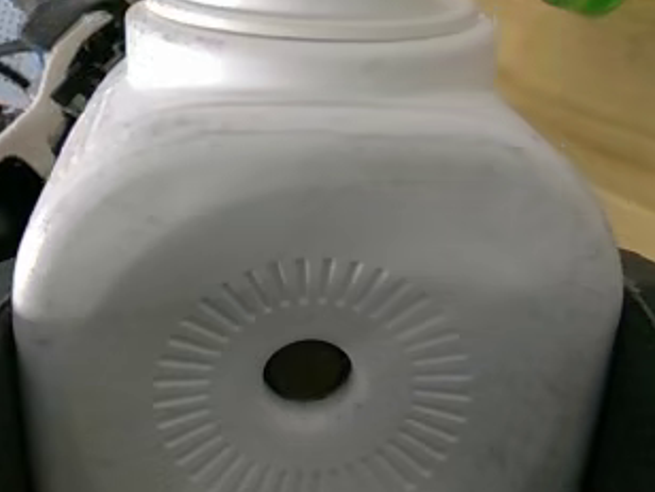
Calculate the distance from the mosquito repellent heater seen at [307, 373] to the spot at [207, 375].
0.4 inches
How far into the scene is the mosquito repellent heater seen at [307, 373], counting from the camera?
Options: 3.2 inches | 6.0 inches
3.2 inches
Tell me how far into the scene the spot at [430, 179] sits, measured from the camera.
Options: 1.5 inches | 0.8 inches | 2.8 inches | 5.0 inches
2.8 inches
